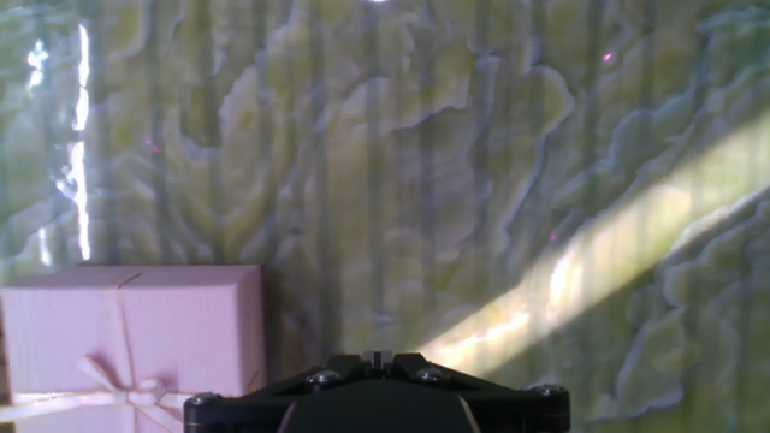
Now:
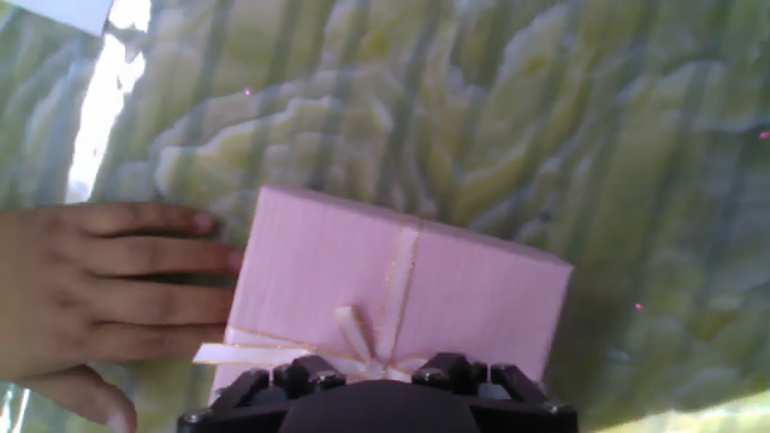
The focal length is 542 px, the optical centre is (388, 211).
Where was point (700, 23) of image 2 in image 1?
[361, 51]
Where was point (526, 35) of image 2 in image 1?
[231, 100]
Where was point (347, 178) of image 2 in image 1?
[134, 246]
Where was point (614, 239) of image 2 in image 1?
[350, 232]
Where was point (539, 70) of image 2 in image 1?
[250, 123]
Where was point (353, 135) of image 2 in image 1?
[126, 211]
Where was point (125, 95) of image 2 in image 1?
out of view
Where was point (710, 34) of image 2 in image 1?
[371, 57]
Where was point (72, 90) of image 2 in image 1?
out of view
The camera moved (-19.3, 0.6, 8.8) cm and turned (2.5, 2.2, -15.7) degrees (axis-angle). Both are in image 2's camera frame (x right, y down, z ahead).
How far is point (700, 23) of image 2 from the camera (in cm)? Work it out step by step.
Match in image 1: (361, 51)
Lens distortion: small
With the camera's turn undone = (361, 51) rotated by (-2.5, -2.2, 15.7) degrees = (381, 72)
Shift in x = 381 - 700 = -319 px
Pixels from centre = 381 - 388 = -7 px
Depth = (focal length * move right - pixels from centre * move ahead) / shift = (542 * (-19.3) - (-7) * 8.8) / (-319) = (-10460.6 - (-61.6)) / (-319) = -10399 / (-319) = 32.6 cm
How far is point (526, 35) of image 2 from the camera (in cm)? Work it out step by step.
Match in image 1: (231, 100)
Lens distortion: small
With the camera's turn undone = (231, 100) rotated by (-2.5, -2.2, 15.7) degrees = (243, 82)
Shift in x = 243 - 526 = -283 px
Pixels from centre = 243 - 388 = -145 px
Depth = (focal length * move right - pixels from centre * move ahead) / shift = (542 * (-19.3) - (-145) * 8.8) / (-283) = (-10460.6 - (-1276)) / (-283) = -9184.6 / (-283) = 32.5 cm
